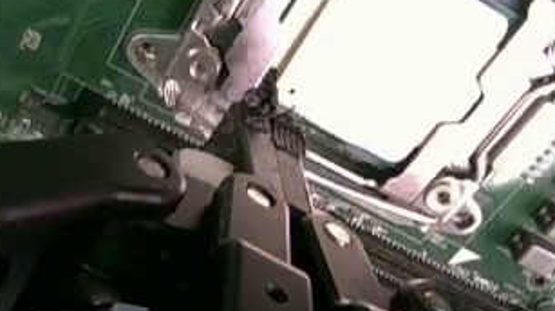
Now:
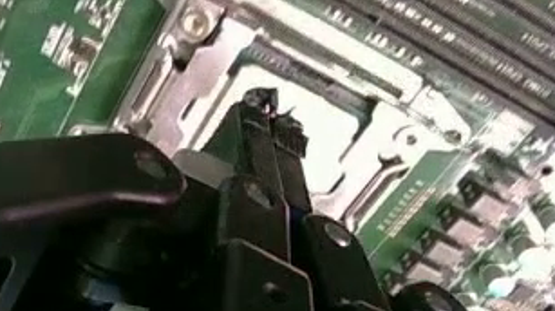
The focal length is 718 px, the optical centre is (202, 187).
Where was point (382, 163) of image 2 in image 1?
[531, 82]
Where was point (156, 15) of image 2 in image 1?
out of view
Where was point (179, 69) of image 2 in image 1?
out of view
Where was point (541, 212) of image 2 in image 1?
out of view
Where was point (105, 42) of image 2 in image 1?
out of view
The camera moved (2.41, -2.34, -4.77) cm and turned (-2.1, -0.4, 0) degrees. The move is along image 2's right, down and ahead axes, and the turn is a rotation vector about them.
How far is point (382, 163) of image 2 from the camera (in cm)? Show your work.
Match in image 1: (531, 82)
Lens distortion: small
With the camera's turn undone = (531, 82) rotated by (2.1, 0.4, 0) degrees = (539, 55)
Shift in x = 539 - 382 = 157 px
Pixels from centre = 539 - 202 = 337 px
Depth = (focal length × move right - pixels from centre × move ahead) / shift = (718 × 2.41 - 337 × (-4.77)) / 157 = (1730.38 - (-1607.49)) / 157 = 3337.87 / 157 = 21.3 cm
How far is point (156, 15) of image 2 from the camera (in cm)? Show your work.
Match in image 1: out of view, so can't triangulate
Estimated depth ≈ 19.6 cm
